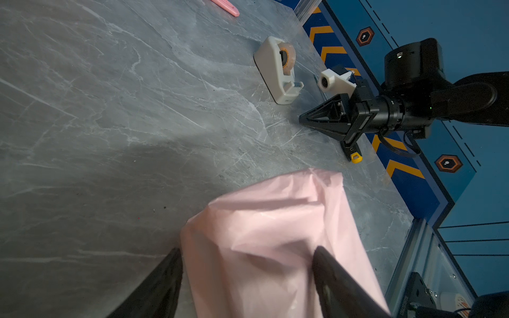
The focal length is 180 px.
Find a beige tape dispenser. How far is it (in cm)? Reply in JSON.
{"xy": [274, 55], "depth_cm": 33.4}
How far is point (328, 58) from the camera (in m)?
0.616
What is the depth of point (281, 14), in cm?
53.4
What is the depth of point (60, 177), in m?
0.154
